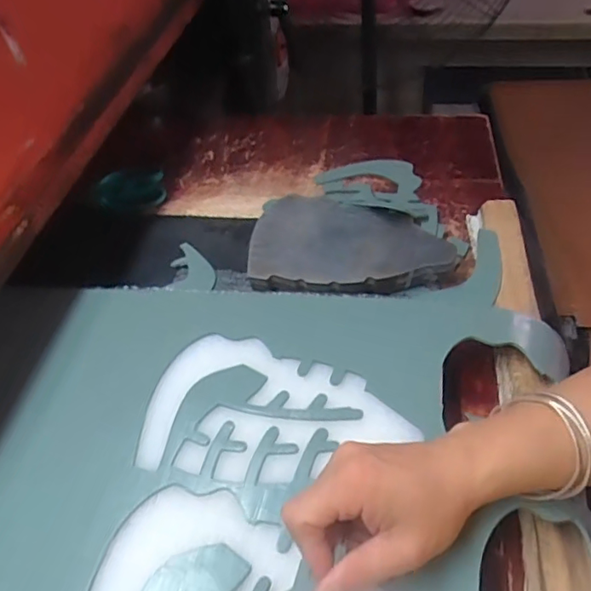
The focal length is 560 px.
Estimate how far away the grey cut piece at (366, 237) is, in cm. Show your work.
Edge pixels: (248, 246), (458, 253)
Physical span: about 20.3 cm
Span in the image = sqrt((458 - 248)^2 + (253 - 246)^2) = 210 px
Depth = focal length * physical span / span in the image = 560 * 20.3 / 210 = 54.1 cm
